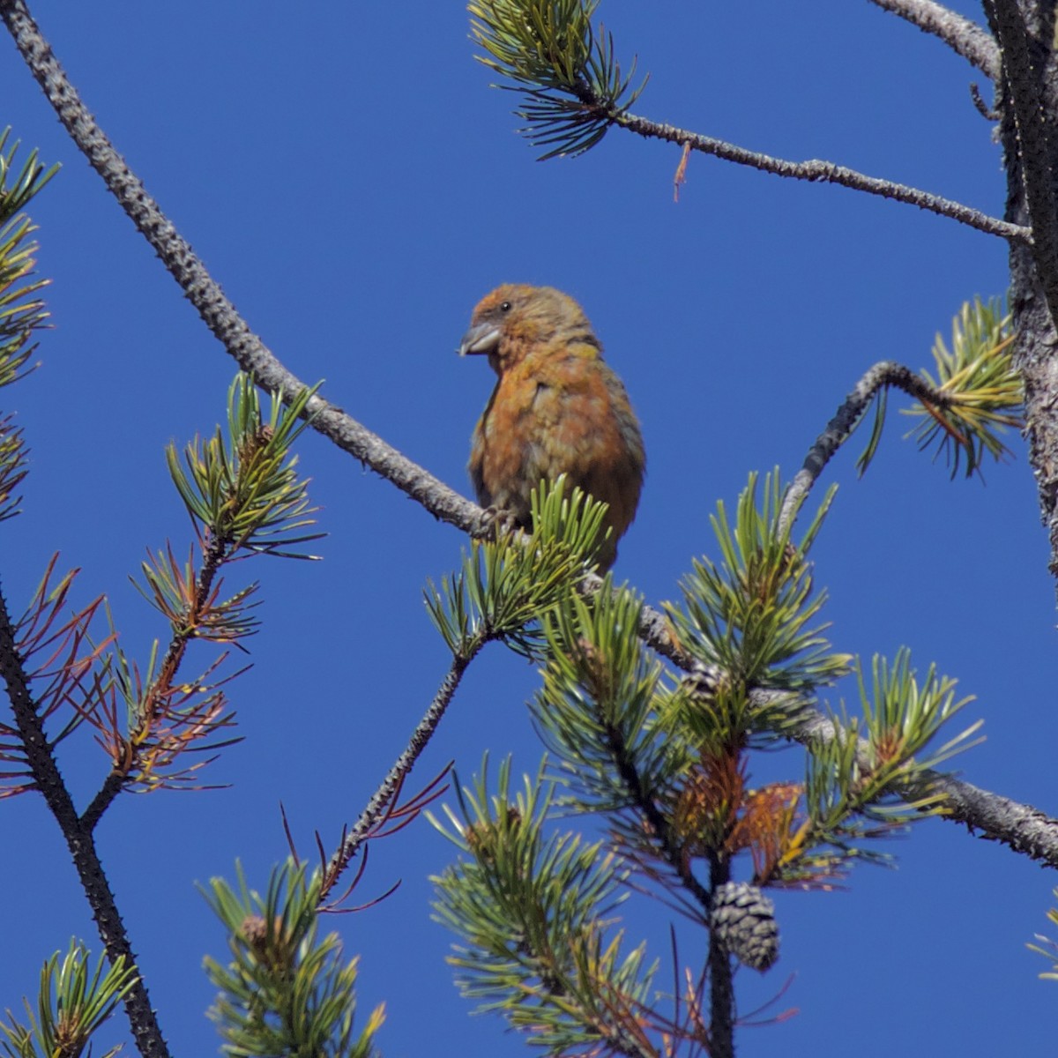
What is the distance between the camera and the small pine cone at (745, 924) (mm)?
~799 mm
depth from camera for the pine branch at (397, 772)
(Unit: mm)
~912 mm
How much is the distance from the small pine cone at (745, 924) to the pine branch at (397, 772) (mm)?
~185 mm
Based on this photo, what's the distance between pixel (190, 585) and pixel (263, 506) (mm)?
~50 mm
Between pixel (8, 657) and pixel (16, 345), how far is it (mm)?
~132 mm
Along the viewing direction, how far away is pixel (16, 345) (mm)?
~885 mm
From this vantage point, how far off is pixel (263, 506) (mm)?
~885 mm
